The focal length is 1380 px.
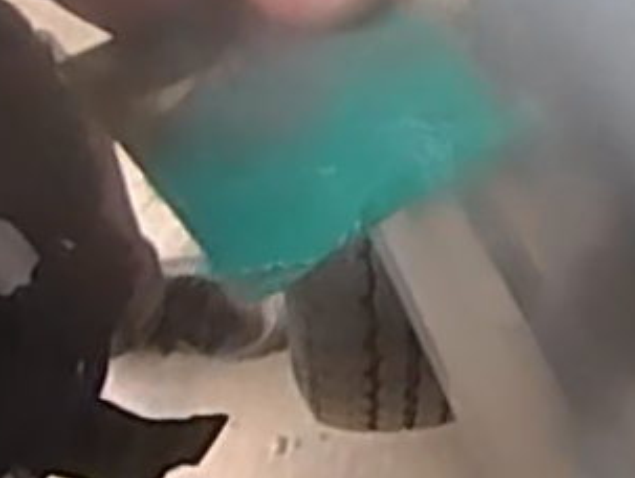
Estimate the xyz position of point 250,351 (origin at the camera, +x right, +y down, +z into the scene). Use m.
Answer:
(-0.066, 0.110, 1.382)

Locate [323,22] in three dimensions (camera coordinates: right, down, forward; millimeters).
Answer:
(1, -51, 324)

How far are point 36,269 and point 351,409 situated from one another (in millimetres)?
616

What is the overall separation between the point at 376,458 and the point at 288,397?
0.105 m

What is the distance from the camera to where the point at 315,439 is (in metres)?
1.393

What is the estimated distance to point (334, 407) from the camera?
3.549 ft

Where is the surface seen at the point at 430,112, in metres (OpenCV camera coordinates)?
(0.023, -0.026, 0.285)

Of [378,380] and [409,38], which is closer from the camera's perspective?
[409,38]

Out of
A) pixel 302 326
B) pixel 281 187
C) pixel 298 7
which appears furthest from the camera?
pixel 302 326

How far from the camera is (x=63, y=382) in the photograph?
48.5cm

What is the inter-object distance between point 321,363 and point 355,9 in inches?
27.31

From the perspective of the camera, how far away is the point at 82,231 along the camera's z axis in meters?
0.496

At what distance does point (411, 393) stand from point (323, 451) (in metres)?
0.376

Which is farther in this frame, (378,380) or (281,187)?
(378,380)

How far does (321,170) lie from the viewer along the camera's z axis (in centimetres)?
28.7

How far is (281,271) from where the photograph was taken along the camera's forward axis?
27.5 centimetres

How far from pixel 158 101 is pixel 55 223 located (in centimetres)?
16.7

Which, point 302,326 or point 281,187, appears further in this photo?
point 302,326

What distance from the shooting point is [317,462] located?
4.548 ft

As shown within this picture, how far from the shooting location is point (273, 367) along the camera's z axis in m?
1.383

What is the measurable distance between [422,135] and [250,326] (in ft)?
3.630

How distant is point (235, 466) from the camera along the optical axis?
1.392 meters

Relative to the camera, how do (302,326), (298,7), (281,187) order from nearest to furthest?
1. (281,187)
2. (298,7)
3. (302,326)
